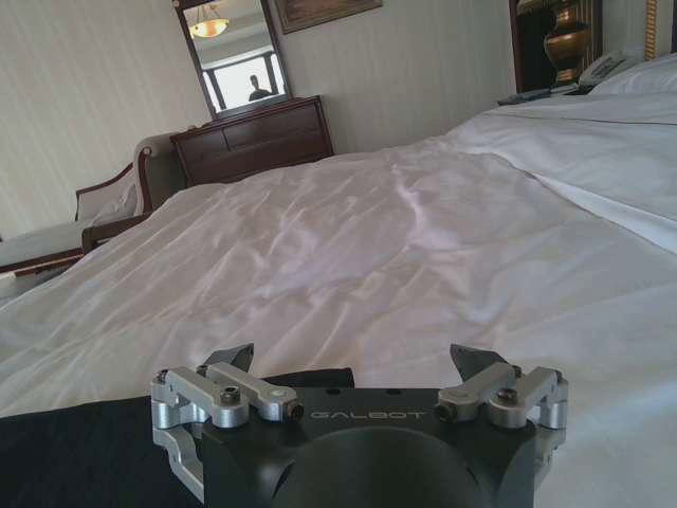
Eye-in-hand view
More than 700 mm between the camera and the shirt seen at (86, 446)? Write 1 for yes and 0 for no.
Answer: 0
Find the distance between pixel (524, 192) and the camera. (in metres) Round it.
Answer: Its depth is about 0.70 m.
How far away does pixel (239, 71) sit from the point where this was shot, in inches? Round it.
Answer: Maybe 131 in.
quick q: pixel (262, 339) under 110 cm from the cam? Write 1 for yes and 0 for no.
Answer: 1
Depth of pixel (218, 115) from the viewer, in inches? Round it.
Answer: Its depth is about 135 in.
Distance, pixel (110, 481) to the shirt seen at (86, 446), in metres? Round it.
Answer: Close to 0.05 m.
